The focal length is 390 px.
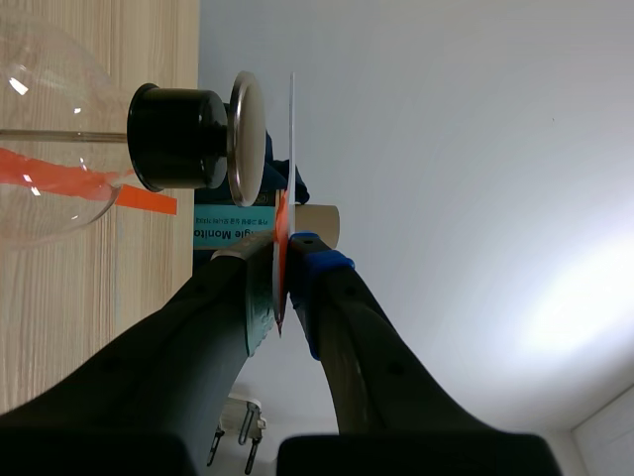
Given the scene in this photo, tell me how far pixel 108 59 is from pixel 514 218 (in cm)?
126.1

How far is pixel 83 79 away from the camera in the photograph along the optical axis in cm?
13.9

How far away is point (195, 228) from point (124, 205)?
23.6 cm

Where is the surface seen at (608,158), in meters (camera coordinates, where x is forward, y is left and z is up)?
(1.124, -0.841, 0.228)

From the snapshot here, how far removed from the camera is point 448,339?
1.756 metres

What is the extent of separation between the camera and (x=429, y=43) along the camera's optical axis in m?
0.942

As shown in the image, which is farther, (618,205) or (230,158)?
(618,205)

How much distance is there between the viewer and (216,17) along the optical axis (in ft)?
2.985

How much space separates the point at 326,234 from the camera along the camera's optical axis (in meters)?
0.651

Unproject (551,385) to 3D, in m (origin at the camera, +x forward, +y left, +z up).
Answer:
(1.996, -1.192, -0.780)

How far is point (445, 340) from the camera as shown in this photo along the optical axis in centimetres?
175.7

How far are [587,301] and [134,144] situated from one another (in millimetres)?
1830

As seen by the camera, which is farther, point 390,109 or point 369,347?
point 390,109

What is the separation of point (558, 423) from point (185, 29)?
2809 millimetres

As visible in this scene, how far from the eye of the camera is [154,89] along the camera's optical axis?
0.134m

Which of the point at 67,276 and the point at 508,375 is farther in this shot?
the point at 508,375

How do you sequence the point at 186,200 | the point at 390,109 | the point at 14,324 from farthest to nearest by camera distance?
the point at 390,109 > the point at 186,200 > the point at 14,324

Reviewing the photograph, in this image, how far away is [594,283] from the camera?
4.804 feet

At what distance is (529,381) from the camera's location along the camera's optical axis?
1.976m

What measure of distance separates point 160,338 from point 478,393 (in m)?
2.356

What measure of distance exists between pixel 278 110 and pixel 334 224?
531 mm

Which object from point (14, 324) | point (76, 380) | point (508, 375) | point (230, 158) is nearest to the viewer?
point (76, 380)

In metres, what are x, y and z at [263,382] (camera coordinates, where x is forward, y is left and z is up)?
(2.088, 0.324, -0.792)
